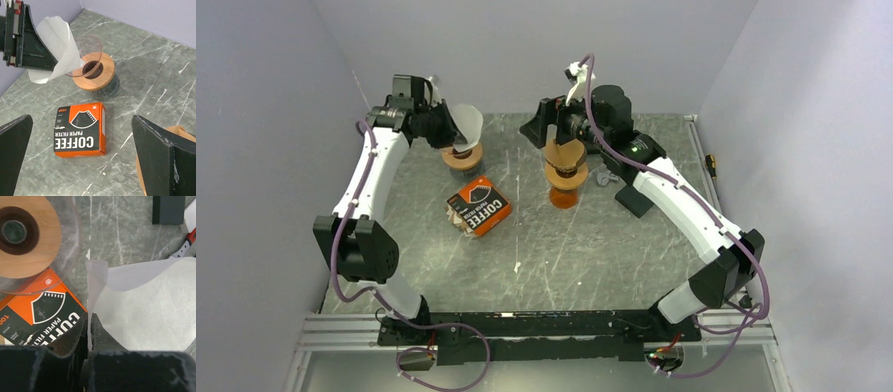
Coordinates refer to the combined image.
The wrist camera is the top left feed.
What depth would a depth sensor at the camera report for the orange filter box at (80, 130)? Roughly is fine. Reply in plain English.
I'd estimate 48 centimetres.
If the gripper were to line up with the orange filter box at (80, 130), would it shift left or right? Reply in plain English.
Left, I think.
